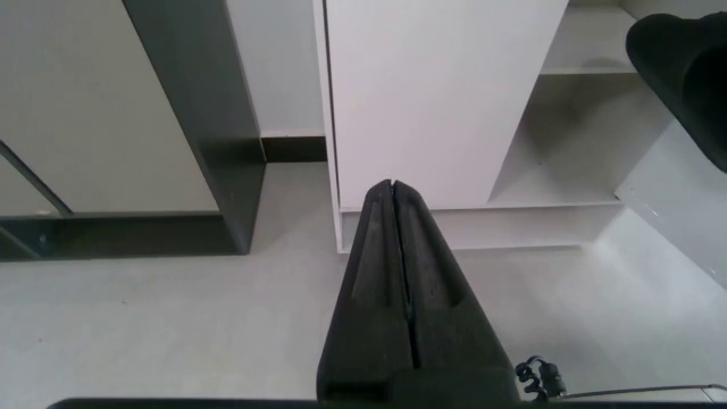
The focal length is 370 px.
How long would a straight line from the surface at x=512, y=198 to the floor at x=169, y=307 be?
a: 107.5 centimetres
b: 69.0 centimetres
c: 44.3 centimetres
b: 69.0 centimetres
What's the depth to the surface at x=629, y=74?
a: 224.2 centimetres
b: 64.9 centimetres
c: 148.3 centimetres
d: 98.1 centimetres
b: 64.9 centimetres
Hey, which is nearer the camera, the surface at x=512, y=198 or the surface at x=33, y=50?
a: the surface at x=33, y=50
b: the surface at x=512, y=198
a: the surface at x=33, y=50
depth from camera for the floor at x=169, y=307
a: 107.0 centimetres
b: 48.0 centimetres
c: 32.2 centimetres
d: 71.7 centimetres
d: 71.7 centimetres
Estimate the true distance between the surface at x=50, y=116 and the surface at x=212, y=56.
a: 12.1 centimetres
b: 5.8 centimetres
c: 52.2 centimetres
d: 25.2 centimetres
d: 25.2 centimetres
distance from camera to the surface at x=216, y=181?
a: 62.8 centimetres
b: 128.4 centimetres
c: 15.0 centimetres
d: 30.7 centimetres
a: 62.8 centimetres
distance from camera to the surface at x=212, y=56?
a: 117.0 centimetres
b: 62.6 centimetres
b: 62.6 centimetres
